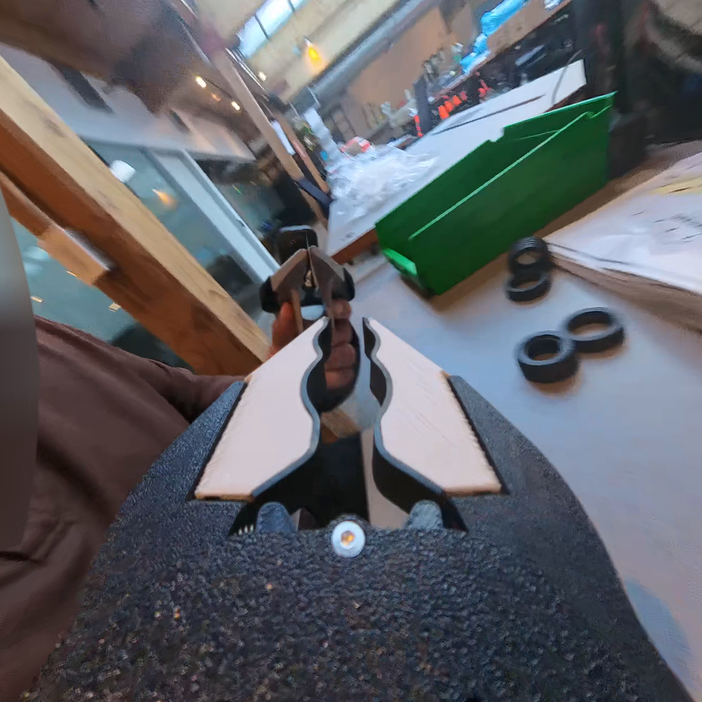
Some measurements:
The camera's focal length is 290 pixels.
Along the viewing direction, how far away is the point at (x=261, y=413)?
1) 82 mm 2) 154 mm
1
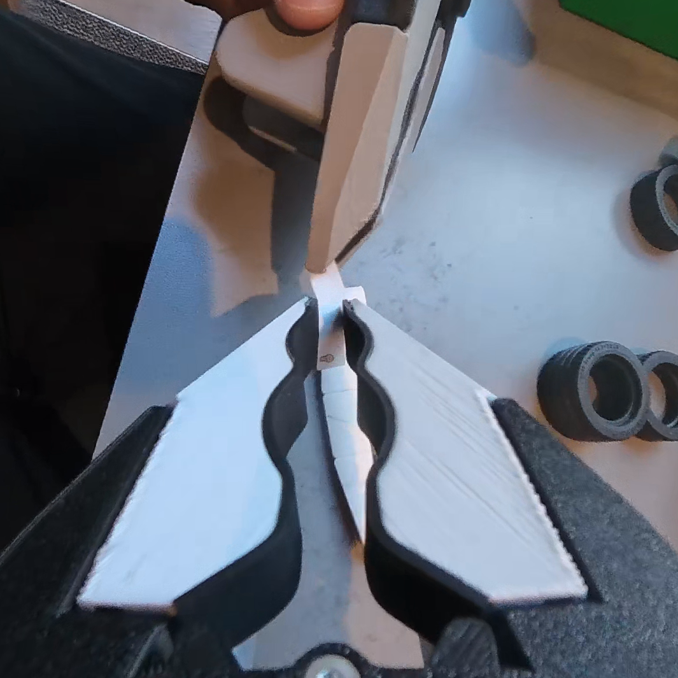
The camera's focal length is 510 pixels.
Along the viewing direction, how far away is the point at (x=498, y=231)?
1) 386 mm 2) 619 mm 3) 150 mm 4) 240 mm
4
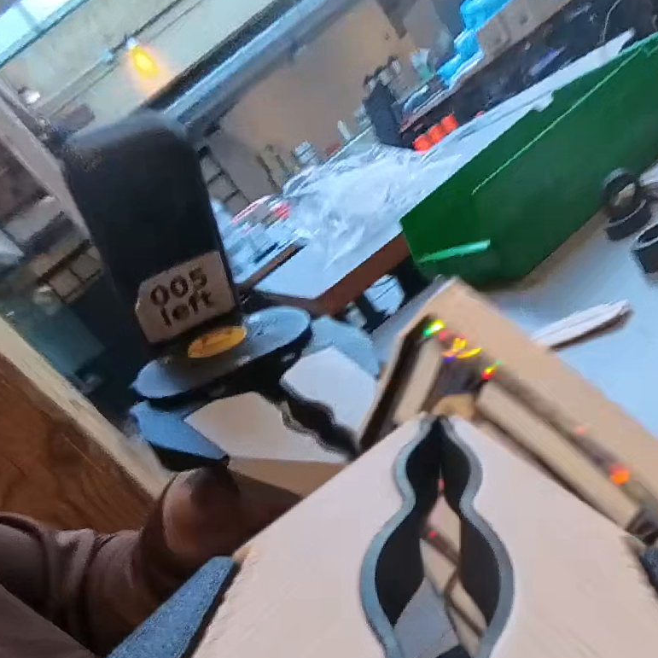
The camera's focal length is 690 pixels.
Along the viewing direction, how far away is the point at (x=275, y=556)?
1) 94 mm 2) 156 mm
1
